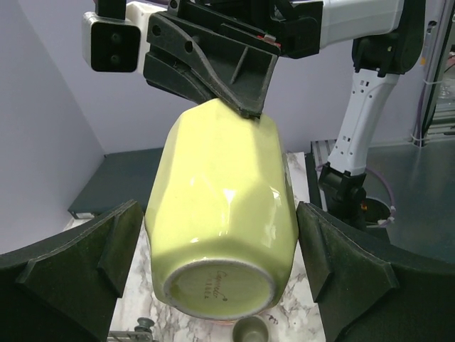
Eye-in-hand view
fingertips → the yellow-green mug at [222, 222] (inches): 1.7
